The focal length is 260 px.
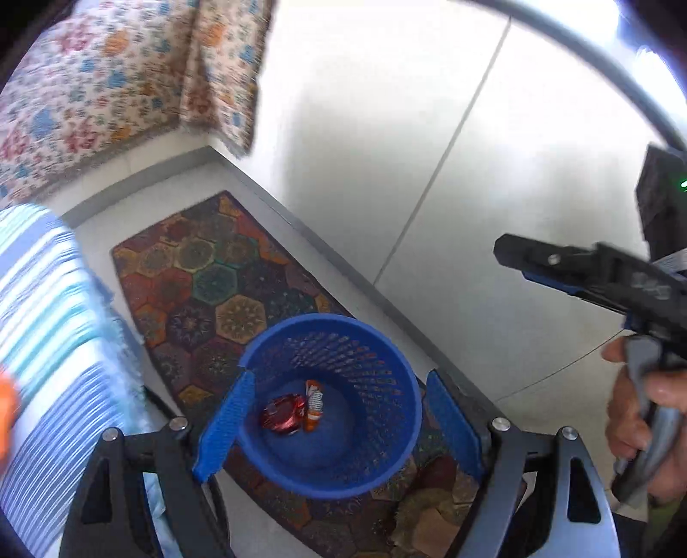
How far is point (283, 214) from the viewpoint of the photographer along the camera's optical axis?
776mm

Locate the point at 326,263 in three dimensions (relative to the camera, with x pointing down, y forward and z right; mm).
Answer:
(-93, 759, -34)

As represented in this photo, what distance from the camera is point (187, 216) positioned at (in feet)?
2.417

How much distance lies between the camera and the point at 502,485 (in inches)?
1.71

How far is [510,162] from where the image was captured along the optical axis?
0.881ft

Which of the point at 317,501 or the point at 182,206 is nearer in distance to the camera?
the point at 317,501

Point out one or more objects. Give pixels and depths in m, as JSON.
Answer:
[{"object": "crushed red metal can", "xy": [284, 414], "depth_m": 0.458}, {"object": "round blue plastic basket", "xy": [399, 386], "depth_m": 0.367}]

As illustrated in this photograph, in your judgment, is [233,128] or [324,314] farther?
[233,128]

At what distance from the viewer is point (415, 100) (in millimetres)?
309

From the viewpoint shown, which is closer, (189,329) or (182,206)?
(189,329)

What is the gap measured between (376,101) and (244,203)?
0.612 metres

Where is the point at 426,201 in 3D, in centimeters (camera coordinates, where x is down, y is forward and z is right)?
(-15.8, 40.4, 14.6)

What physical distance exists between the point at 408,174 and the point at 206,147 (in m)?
0.865

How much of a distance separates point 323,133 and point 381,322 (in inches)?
19.06

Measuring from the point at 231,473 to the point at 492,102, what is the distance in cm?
77.4

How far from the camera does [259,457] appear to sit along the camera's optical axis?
24.8 cm

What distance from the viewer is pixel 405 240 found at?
1.570 feet

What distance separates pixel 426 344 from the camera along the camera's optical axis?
0.607 meters
